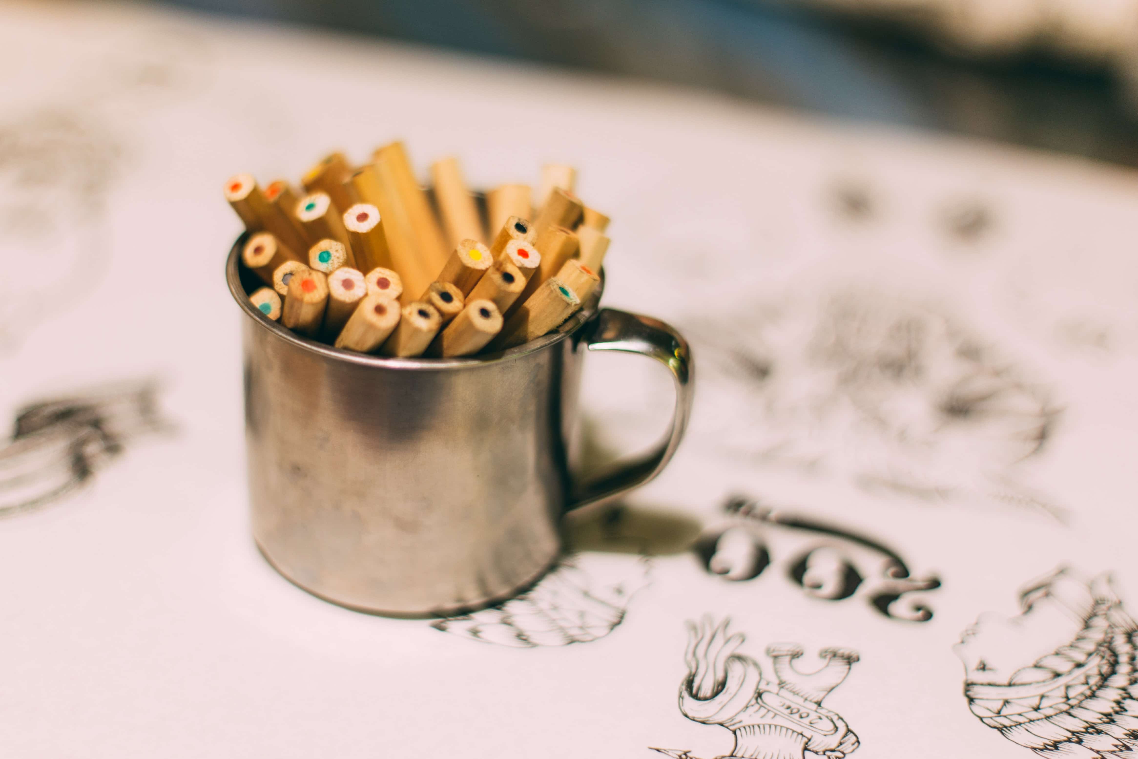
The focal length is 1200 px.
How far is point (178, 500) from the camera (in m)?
0.291
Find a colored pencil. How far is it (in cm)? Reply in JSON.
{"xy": [455, 203], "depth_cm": 28.4}
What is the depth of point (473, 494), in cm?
25.3
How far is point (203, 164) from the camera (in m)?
0.416
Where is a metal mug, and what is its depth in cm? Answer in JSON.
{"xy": [428, 458], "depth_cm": 24.5}
